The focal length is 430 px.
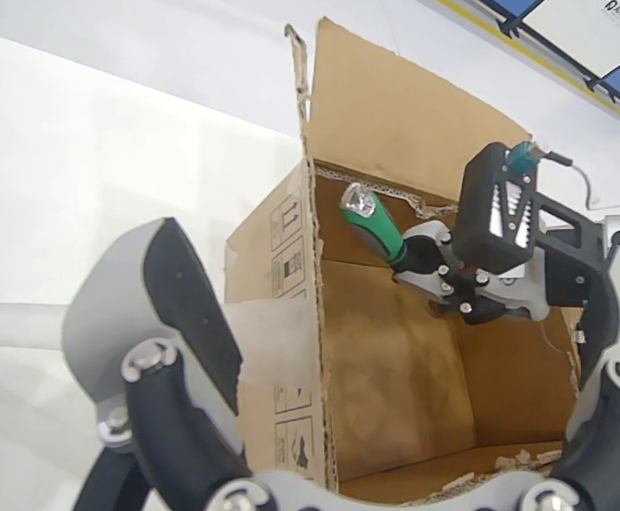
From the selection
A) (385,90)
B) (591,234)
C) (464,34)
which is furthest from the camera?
(464,34)

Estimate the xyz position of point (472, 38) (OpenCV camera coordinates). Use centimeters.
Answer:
(97.8, -134.1, 241.3)

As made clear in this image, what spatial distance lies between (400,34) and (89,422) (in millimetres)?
2131

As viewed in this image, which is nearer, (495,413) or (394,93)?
(394,93)

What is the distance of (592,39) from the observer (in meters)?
2.88

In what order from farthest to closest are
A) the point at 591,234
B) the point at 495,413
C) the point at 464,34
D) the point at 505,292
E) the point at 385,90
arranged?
the point at 464,34, the point at 495,413, the point at 385,90, the point at 505,292, the point at 591,234

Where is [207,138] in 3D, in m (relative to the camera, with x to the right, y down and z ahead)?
(-0.108, -0.125, 0.473)

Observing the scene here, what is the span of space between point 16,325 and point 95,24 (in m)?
1.15

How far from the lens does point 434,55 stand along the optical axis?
82.41 inches

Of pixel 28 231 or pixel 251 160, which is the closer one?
pixel 28 231

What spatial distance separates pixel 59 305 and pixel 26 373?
0.166 feet

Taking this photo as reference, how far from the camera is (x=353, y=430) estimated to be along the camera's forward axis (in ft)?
1.34

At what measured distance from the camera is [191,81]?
127.8cm

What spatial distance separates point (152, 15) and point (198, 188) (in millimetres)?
1123

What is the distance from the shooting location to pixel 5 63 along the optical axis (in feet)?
1.30

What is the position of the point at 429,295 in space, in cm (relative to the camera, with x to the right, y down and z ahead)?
(9.2, 3.1, 32.2)

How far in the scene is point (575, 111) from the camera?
2.94 m

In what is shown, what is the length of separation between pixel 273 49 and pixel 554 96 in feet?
7.81

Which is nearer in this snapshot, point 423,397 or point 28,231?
point 28,231

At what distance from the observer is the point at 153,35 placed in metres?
1.27

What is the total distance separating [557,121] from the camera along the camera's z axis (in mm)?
2664

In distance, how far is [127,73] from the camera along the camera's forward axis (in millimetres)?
1184

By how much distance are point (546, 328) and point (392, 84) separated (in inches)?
10.95
